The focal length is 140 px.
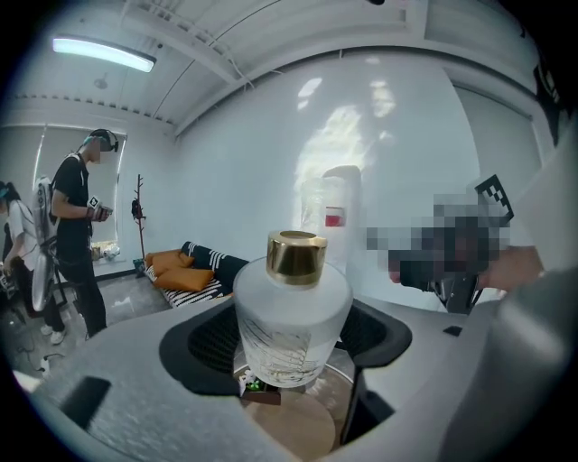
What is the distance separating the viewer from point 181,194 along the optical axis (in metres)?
1.999

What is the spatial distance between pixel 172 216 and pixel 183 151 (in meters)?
1.286

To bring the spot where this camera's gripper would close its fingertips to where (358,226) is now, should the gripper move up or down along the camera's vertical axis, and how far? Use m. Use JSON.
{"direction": "up", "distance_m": 0.075}

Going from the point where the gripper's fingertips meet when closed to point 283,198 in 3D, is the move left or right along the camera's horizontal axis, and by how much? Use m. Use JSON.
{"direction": "left", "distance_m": 0.058}

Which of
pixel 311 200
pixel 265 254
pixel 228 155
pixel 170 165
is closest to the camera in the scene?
pixel 311 200

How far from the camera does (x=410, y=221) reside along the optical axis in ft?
2.267

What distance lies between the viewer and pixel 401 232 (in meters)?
0.723

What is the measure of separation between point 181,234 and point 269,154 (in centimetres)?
212.1

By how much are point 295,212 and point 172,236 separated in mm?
2722

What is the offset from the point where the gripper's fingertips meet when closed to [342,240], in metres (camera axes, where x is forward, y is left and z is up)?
(0.649, -0.303, -0.012)

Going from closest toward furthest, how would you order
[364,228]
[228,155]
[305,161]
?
[364,228] < [305,161] < [228,155]

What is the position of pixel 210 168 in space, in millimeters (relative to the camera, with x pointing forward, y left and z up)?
(1547, 1022, 798)

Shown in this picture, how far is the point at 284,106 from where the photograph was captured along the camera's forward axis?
1.023 m

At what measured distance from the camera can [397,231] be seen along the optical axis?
2.405ft

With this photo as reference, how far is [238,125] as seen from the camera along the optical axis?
1292mm

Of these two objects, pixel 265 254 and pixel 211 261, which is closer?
pixel 265 254

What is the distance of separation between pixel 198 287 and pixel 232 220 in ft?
2.435

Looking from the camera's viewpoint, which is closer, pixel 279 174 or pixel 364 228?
pixel 364 228

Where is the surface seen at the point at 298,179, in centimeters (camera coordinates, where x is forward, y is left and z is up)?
(102.0, -7.2, 39.2)

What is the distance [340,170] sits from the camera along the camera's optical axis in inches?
34.34

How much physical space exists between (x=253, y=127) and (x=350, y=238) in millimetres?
1411

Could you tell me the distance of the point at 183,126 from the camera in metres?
1.746

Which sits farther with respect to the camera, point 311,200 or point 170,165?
point 170,165

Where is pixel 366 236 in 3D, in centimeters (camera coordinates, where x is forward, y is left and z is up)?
(82.9, -50.9, -5.0)

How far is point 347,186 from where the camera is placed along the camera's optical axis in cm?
72.1

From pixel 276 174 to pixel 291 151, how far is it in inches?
9.05

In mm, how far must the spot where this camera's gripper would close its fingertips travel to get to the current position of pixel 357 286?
967
